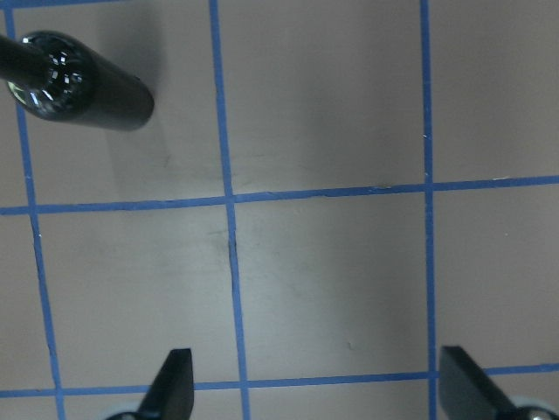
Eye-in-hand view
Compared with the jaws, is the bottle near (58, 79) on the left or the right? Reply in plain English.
Looks like left.

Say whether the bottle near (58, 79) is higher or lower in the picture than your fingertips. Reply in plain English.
The bottle near (58, 79) is higher in the picture.

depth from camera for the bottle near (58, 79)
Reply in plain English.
Around 30.4 centimeters.

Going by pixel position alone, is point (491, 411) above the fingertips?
No.

